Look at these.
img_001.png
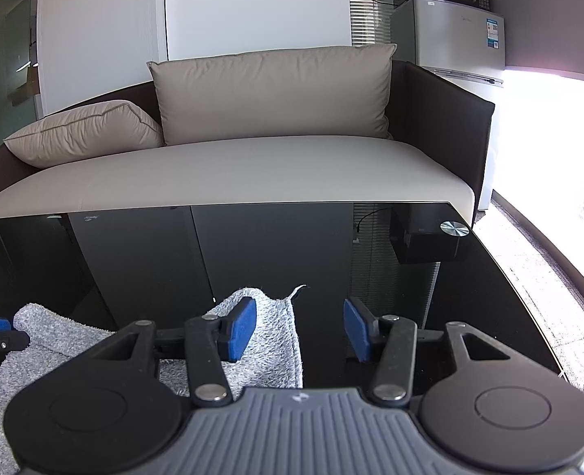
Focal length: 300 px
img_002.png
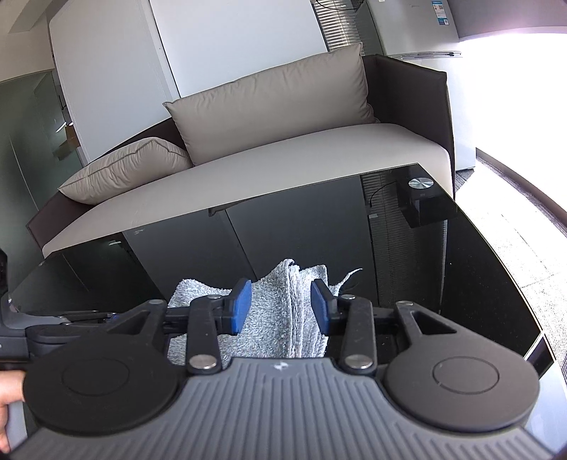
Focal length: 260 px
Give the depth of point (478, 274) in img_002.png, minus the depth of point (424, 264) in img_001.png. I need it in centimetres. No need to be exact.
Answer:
-10 cm
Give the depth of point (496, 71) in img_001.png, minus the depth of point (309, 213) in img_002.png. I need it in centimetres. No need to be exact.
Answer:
62 cm
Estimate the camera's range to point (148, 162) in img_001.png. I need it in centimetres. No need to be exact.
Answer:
~88 cm
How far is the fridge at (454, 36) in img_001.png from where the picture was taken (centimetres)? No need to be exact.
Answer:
~95 cm
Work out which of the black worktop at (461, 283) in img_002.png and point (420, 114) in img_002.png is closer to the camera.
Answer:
the black worktop at (461, 283) in img_002.png
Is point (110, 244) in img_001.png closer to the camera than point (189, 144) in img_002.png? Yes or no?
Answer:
yes
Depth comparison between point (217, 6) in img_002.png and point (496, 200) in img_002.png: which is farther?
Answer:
point (217, 6) in img_002.png
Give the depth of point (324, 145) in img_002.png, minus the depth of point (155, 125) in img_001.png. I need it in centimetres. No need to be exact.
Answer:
-36 cm
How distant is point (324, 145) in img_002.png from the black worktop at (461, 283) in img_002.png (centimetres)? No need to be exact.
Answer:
~72 cm
